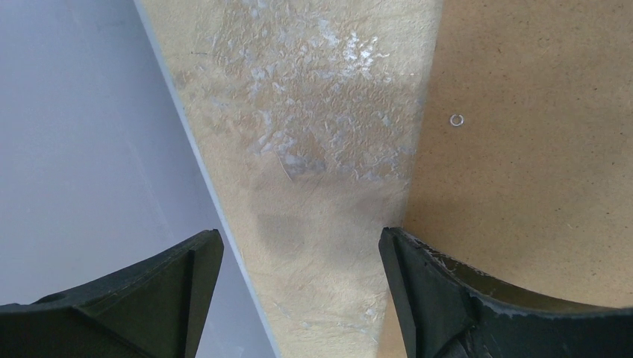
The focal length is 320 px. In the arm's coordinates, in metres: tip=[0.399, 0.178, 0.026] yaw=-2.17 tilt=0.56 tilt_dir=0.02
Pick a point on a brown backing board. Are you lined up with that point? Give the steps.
Brown backing board: at (522, 194)
Going straight down, the gripper lands at: (317, 218)
Error right in the picture: about 0.085 m
Error up in the picture: about 0.029 m
Picture right, in the arm's axes = (cos(yaw), sin(yaw)) = (cos(-2.17), sin(-2.17)) = (-0.564, -0.826)
Picture up, in the arm's axes = (-sin(yaw), cos(yaw)) = (0.826, -0.564)
Move = error right * picture right + error up * picture up = 0.085 * (-0.564, -0.826) + 0.029 * (0.826, -0.564) = (-0.024, -0.087) m
Goal = tip + move = (0.399, 0.178) + (-0.024, -0.087) = (0.375, 0.091) m
Length of the move = sqrt((-0.024)^2 + (-0.087)^2) = 0.090 m
Lined up (within 0.02 m)? 0.090 >= 0.02, so no
